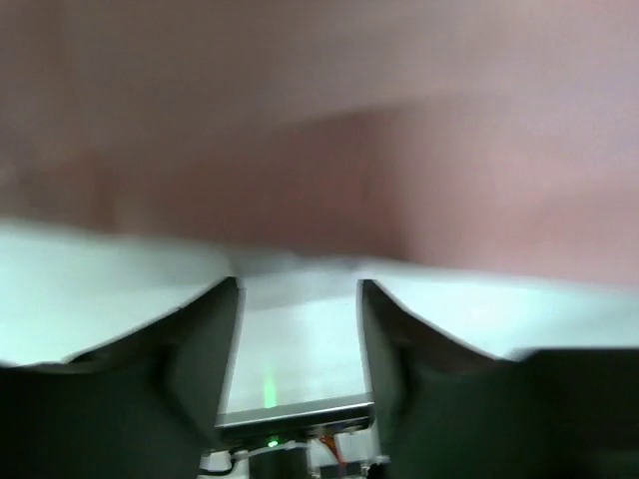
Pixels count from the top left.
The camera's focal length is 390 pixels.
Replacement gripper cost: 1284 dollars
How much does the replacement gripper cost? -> The replacement gripper costs 1284 dollars.
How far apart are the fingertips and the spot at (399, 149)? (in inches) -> 2.6
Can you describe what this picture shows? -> A close-up view from a gripper shows its two dark fingers in front of a white surface, with a large, blurry pinkish-brown shape filling the top.
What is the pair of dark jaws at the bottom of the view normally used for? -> They are used for grasping and holding objects.
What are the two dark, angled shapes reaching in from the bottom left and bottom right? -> Gripper fingers
